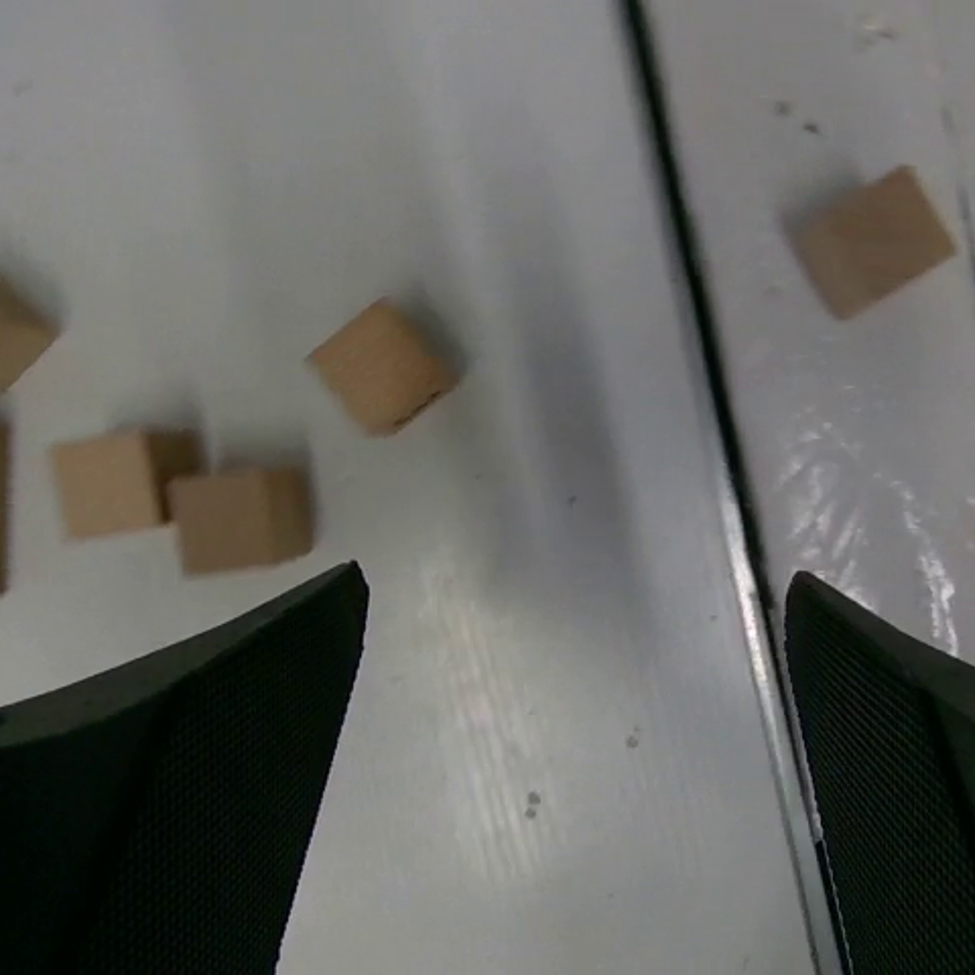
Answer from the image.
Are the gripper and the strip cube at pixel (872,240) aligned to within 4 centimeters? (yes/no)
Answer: No.
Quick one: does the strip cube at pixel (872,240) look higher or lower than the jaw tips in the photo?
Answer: Higher.
